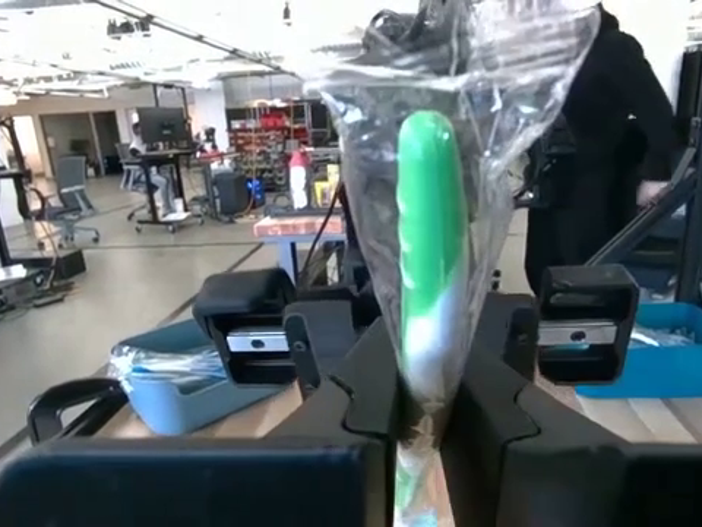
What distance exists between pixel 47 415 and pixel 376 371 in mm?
606

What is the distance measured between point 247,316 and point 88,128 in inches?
250.93

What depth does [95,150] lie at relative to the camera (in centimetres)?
555.9

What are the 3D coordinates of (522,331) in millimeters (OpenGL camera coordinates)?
(65, -26, -177)

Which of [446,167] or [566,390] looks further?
[566,390]

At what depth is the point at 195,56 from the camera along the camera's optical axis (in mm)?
5146

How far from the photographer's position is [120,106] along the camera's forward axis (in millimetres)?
5501

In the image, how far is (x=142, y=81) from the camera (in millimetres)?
5238

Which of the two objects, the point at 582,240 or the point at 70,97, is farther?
the point at 70,97

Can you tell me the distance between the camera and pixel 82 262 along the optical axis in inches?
184.15

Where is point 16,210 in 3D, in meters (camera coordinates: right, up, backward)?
(-3.343, 0.534, -4.838)

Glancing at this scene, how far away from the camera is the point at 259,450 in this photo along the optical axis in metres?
0.035

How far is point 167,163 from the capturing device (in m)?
5.625

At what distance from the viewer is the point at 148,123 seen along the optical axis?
17.579ft

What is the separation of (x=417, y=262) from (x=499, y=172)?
2.0 cm

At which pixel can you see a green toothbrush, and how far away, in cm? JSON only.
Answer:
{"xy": [421, 264], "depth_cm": 7.4}

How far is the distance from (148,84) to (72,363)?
3654 mm

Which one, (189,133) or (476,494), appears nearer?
(476,494)
